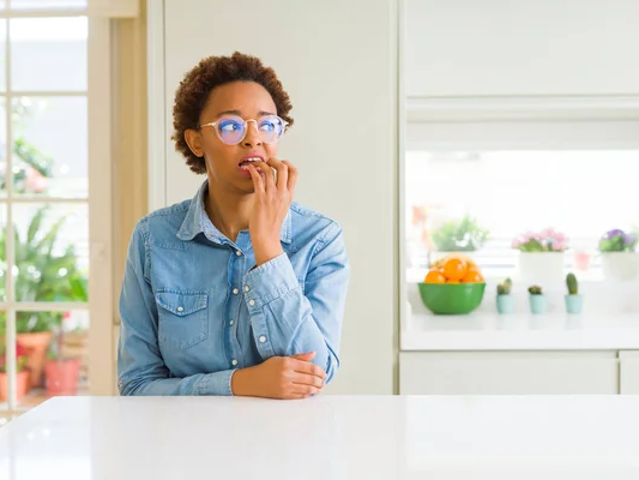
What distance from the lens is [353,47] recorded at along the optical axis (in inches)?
96.2

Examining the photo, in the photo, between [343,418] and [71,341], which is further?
[71,341]

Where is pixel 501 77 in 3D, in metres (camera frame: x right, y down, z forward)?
(0.65, -0.58, 2.74)

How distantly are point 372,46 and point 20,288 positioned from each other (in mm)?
1536

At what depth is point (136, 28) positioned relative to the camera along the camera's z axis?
8.66ft

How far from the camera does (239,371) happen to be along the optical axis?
1.38 metres

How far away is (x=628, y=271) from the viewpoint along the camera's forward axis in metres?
3.20

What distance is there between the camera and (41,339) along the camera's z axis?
2805 mm

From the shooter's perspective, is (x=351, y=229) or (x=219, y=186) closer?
(x=219, y=186)

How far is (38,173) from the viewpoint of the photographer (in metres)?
2.80

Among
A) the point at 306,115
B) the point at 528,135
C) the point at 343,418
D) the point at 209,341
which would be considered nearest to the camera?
the point at 343,418

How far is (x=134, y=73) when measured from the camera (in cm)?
265

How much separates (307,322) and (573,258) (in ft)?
7.03

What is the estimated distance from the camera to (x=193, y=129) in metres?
1.65

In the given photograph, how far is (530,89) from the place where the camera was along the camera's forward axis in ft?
8.96

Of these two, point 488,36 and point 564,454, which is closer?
point 564,454

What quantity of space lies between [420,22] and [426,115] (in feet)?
1.28

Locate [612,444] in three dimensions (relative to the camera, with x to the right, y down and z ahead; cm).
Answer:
(38, 27, 99)

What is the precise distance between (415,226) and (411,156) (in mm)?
295

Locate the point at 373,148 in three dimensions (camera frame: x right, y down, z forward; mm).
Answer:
(173, -294, 2449)

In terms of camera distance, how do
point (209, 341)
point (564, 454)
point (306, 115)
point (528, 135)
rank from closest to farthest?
point (564, 454)
point (209, 341)
point (306, 115)
point (528, 135)

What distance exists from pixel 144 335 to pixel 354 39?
4.33ft

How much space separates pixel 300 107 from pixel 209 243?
1.01 meters
